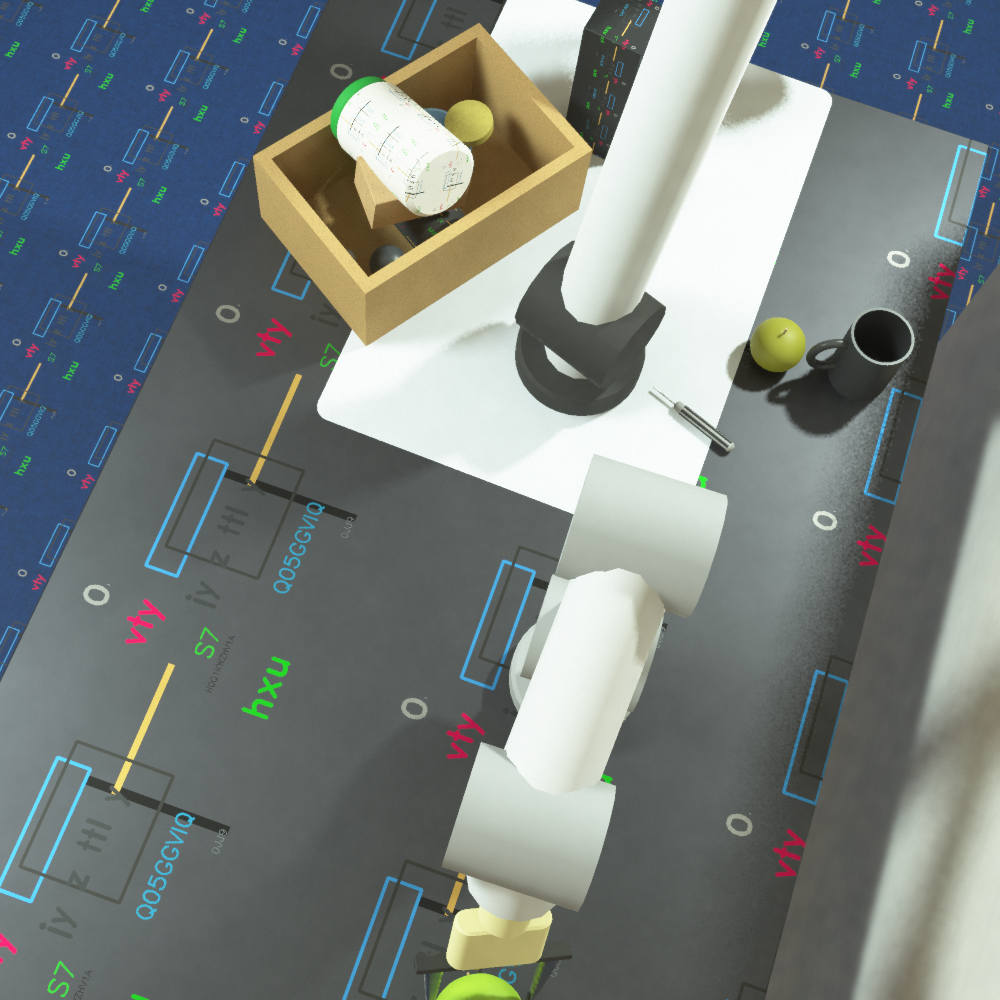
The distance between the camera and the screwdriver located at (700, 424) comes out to 1.6 meters.
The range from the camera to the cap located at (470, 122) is 1.7 meters.
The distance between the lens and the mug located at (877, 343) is 1.7 meters.
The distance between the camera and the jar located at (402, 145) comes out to 1.5 meters.
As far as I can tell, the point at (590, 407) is 1.6 meters from the camera.
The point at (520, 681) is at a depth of 1.5 meters.
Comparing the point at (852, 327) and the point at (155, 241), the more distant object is the point at (155, 241).
